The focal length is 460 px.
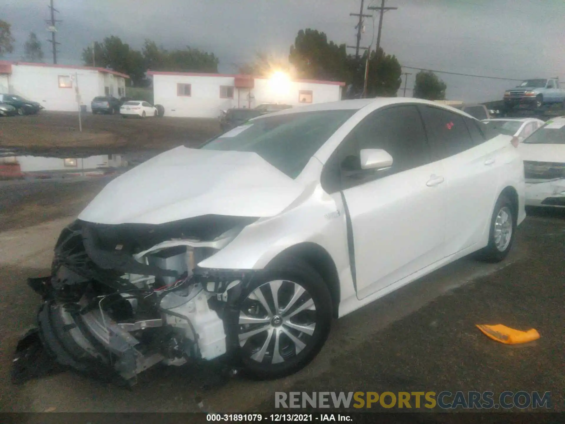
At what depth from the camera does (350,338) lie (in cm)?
349

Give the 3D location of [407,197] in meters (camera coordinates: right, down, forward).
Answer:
(0.96, -0.11, 3.52)

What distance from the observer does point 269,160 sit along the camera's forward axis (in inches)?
134

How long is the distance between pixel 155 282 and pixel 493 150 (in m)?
3.67

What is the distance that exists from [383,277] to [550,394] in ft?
4.11

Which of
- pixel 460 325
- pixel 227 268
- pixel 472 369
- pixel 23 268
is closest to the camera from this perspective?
pixel 227 268

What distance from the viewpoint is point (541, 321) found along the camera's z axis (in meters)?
3.71

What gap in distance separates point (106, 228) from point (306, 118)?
6.25ft

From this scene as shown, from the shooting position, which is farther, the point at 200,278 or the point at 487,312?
the point at 487,312

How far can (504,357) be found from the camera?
10.5 ft

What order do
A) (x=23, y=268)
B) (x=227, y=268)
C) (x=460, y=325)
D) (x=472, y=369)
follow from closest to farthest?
(x=227, y=268) → (x=472, y=369) → (x=460, y=325) → (x=23, y=268)

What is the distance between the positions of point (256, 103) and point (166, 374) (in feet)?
122

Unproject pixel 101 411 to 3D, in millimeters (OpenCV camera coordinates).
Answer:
(-1054, 1161, 2654)

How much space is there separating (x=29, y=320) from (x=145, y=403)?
163 centimetres

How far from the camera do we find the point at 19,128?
22.2m

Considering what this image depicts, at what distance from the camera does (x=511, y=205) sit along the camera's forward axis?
496 centimetres

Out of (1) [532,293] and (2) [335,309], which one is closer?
(2) [335,309]

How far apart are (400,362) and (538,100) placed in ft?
90.0

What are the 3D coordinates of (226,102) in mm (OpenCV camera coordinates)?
(-4832, -9398, 39125)

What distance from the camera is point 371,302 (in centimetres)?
368

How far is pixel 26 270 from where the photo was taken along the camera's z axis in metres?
4.82

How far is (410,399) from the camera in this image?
276cm
